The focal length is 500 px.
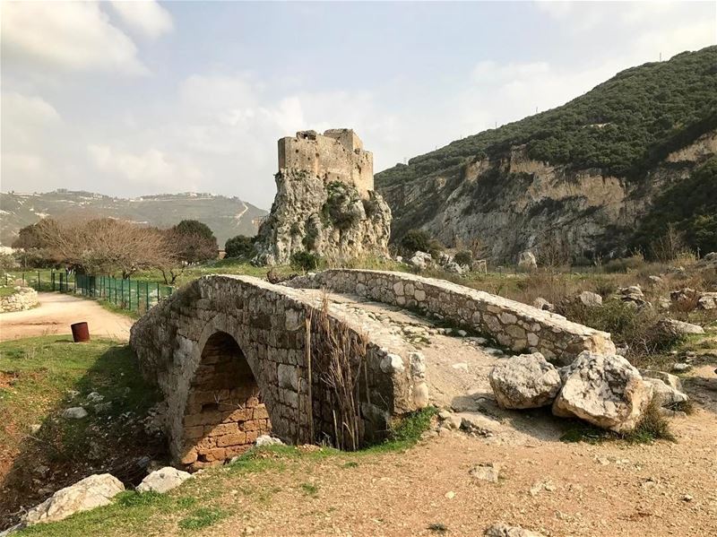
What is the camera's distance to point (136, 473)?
392 inches

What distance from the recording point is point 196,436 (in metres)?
10.7

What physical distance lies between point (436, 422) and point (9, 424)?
30.3ft

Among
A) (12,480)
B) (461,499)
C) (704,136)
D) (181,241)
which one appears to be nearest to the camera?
(461,499)

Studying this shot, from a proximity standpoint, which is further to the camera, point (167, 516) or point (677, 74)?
point (677, 74)

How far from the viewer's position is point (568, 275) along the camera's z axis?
24438mm

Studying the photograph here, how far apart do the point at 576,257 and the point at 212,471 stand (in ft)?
164

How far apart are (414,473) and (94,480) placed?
318cm

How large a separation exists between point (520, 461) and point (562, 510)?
833mm

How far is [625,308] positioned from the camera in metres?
10.7

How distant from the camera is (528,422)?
5098mm

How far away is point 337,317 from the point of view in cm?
608

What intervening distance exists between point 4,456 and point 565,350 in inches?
393

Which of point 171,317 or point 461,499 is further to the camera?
point 171,317

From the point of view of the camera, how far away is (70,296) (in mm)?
29250

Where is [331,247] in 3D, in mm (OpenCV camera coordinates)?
(-2566, -1935, 46688)

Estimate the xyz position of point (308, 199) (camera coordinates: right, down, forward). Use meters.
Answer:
(-4.67, -6.47, 46.66)

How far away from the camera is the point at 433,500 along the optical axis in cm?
372

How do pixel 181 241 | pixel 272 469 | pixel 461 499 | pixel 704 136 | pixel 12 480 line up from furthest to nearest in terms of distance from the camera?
pixel 181 241 > pixel 704 136 > pixel 12 480 > pixel 272 469 > pixel 461 499

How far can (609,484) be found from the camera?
3.83 meters

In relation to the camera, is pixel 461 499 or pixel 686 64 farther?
pixel 686 64

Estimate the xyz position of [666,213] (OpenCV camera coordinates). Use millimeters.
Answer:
(25819, -4585, 41719)

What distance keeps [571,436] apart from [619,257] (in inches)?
1715
